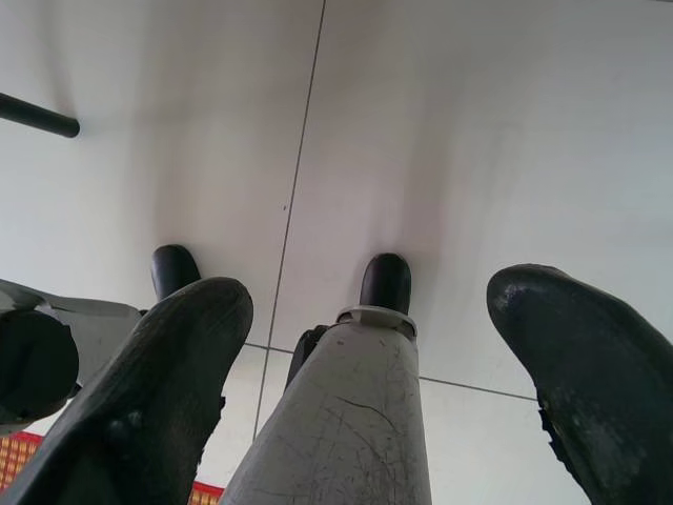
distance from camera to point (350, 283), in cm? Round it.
66
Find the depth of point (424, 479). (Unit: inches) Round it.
5
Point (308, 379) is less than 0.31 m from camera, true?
Yes
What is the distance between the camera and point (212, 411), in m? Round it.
0.08
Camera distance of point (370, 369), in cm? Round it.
19
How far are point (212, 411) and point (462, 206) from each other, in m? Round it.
0.59
